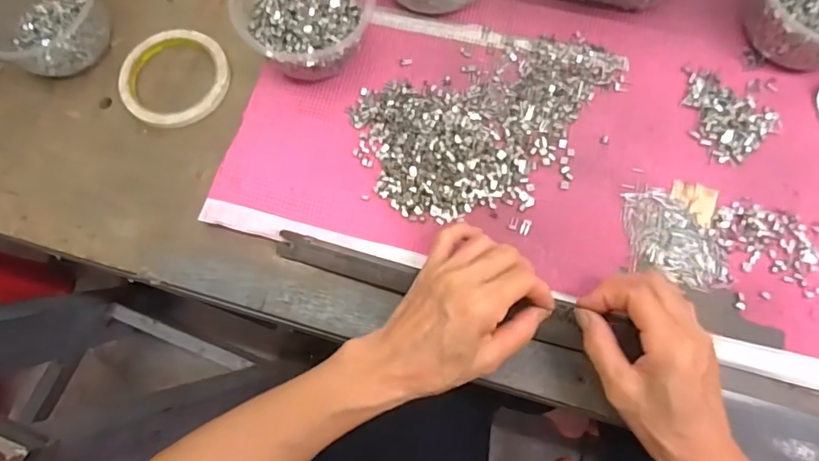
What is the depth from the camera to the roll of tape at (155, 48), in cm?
46.2
